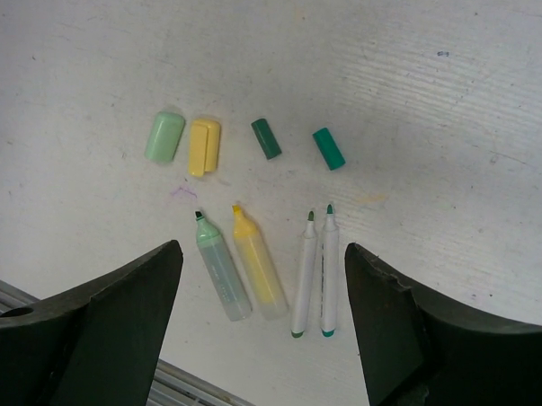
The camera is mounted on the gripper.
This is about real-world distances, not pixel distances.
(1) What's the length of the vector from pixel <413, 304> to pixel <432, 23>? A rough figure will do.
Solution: about 211 mm
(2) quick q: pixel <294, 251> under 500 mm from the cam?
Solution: yes
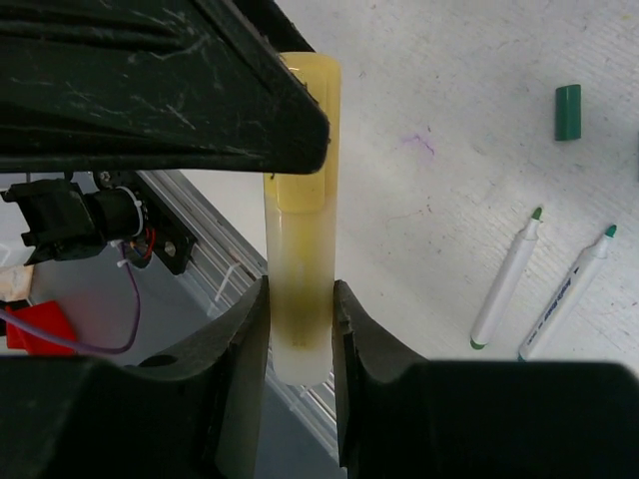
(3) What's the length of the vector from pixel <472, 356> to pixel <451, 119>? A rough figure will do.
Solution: about 179 mm
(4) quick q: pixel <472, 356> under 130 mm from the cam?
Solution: no
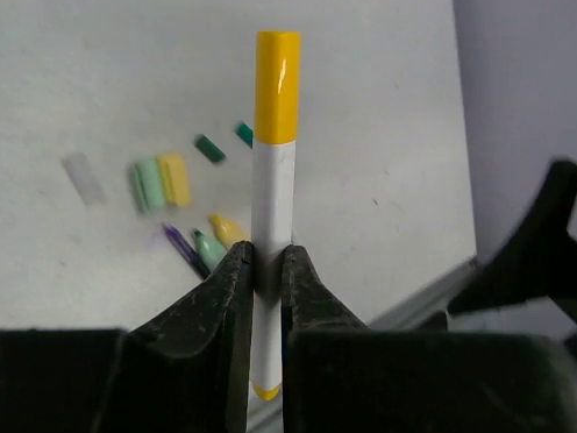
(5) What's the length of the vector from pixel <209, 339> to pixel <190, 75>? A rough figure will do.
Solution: about 372 mm
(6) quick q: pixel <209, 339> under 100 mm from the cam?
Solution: yes
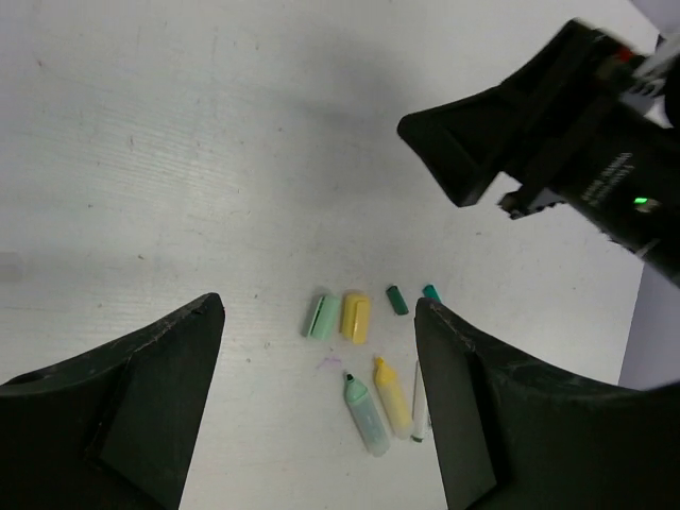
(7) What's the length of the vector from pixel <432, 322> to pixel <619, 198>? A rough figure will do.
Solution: about 140 mm
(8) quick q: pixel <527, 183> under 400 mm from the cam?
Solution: yes
